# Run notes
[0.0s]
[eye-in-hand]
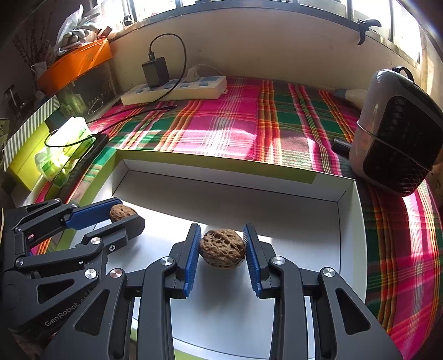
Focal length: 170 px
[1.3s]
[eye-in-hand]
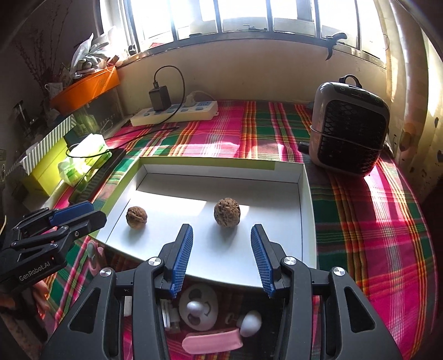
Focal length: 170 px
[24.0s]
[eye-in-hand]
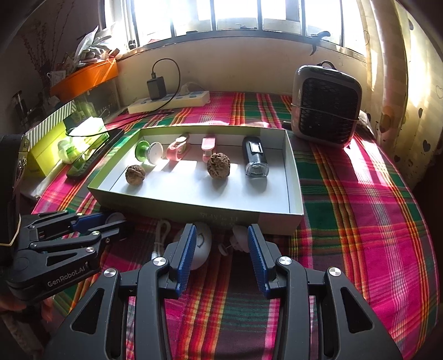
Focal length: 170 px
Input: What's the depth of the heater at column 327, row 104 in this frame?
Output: It's 7.8 inches away.
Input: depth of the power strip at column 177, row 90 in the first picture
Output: About 11.4 inches from the camera.
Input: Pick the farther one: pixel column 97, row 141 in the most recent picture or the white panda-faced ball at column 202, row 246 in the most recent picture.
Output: Pixel column 97, row 141 in the most recent picture is further.
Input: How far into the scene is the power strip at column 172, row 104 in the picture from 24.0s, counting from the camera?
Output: Somewhere near 16.3 inches.
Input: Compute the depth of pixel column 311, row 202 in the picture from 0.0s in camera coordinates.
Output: Depth: 5.5 inches.
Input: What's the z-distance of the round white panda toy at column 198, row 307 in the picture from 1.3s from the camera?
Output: 4.3 inches.
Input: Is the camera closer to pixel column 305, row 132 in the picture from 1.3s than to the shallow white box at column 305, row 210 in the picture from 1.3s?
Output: nope
